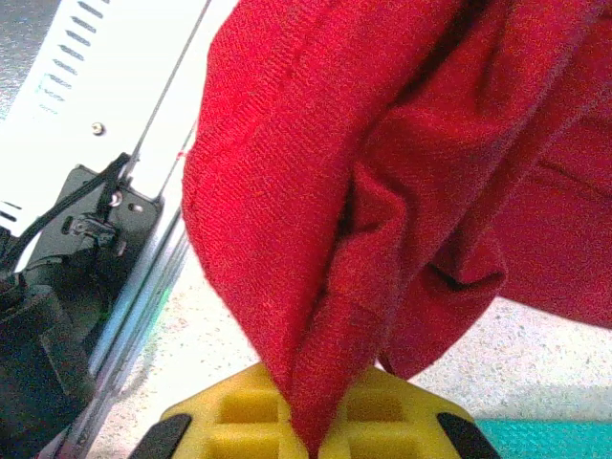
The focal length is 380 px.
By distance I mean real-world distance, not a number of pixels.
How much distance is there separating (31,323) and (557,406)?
1.604 feet

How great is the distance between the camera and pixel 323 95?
0.055 meters

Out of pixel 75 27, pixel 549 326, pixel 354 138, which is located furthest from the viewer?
pixel 549 326

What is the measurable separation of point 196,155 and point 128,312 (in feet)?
0.927

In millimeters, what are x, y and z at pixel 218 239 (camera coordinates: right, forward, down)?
(-16, 66, 1)

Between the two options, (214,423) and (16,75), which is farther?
(16,75)

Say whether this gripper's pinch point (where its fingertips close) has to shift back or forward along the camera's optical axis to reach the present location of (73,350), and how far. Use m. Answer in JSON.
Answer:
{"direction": "forward", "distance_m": 0.107}

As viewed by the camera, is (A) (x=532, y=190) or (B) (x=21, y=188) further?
(A) (x=532, y=190)

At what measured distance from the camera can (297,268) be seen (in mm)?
61

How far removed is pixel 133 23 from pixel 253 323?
0.899 ft

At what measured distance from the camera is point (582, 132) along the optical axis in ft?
1.038

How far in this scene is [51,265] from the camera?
27.0cm

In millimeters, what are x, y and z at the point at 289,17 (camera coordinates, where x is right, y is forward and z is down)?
(-3, 58, -34)

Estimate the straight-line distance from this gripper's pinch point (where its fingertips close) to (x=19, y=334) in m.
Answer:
0.159

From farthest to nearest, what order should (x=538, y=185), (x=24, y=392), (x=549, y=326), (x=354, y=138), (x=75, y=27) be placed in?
(x=549, y=326), (x=538, y=185), (x=75, y=27), (x=24, y=392), (x=354, y=138)

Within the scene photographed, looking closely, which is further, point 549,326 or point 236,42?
point 549,326

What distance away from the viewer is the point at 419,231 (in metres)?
0.064

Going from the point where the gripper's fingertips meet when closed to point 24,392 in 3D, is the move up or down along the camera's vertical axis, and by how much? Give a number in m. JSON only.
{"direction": "down", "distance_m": 0.040}

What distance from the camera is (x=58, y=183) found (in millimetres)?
277

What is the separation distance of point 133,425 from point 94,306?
0.451 feet

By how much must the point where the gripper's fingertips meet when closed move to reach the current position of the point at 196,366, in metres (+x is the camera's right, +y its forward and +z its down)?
(-0.100, 0.239, 0.084)

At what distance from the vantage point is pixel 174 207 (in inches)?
11.62

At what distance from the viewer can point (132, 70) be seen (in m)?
0.265

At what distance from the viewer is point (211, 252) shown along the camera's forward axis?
6.7 cm

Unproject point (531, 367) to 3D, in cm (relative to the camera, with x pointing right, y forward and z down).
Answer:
(23.4, 38.8, 14.1)

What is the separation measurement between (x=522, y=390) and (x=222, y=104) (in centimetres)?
45.0
